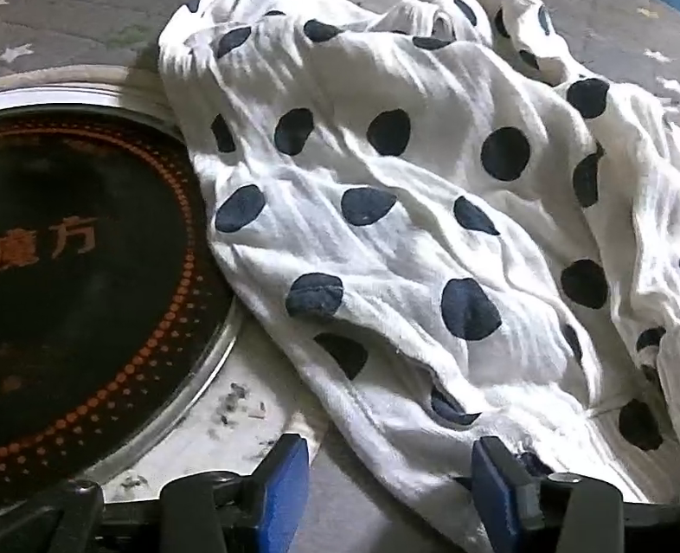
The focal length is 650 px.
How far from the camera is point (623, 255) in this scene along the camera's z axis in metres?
0.20

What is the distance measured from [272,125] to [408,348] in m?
0.13

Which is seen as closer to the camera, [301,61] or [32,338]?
[32,338]

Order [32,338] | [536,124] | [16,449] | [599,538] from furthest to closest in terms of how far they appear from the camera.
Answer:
[536,124] > [32,338] > [16,449] > [599,538]

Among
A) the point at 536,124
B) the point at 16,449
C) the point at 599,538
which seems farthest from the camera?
the point at 536,124

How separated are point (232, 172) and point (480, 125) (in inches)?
3.90

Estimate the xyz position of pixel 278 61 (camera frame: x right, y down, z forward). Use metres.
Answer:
(-0.027, -0.092, 0.265)

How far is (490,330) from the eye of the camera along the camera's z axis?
184 mm

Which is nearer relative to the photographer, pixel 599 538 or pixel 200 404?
pixel 599 538

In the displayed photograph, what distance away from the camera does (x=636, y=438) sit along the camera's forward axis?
166 millimetres

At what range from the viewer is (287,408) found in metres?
0.18

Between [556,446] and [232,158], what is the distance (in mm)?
168

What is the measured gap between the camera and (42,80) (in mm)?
315

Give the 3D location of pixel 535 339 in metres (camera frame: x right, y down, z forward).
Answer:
(0.057, 0.019, 0.183)

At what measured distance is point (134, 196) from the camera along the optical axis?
0.25 m

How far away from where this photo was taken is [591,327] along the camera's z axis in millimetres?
197

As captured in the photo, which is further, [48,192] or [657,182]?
[48,192]

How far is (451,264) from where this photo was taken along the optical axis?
0.20 meters

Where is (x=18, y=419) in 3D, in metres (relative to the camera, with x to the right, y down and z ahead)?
(-0.096, 0.041, 0.171)

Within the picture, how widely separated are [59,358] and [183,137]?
0.12 m

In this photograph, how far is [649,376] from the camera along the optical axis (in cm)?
17.4

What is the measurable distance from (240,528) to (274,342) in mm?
107

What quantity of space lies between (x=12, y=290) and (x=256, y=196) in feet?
0.31
